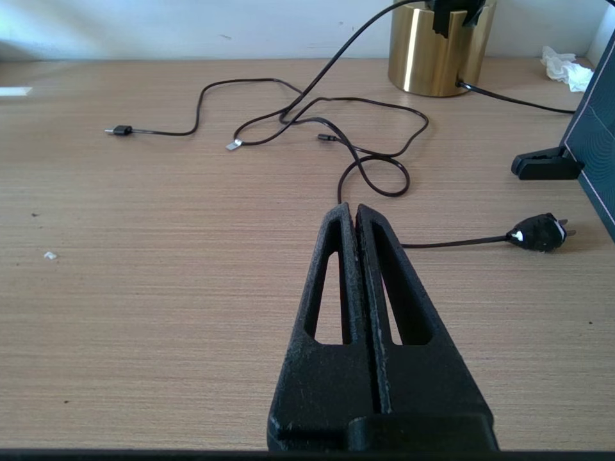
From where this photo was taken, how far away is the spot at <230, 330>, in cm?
Its depth is about 31.7 centimetres.

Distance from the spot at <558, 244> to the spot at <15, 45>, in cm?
Best guess: 77.9 centimetres.

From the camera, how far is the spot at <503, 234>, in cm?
37.3 centimetres or so.

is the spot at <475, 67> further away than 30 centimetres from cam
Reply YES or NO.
YES

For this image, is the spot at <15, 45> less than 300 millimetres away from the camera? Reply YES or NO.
NO

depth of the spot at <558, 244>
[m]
It's about 0.353 metres away.

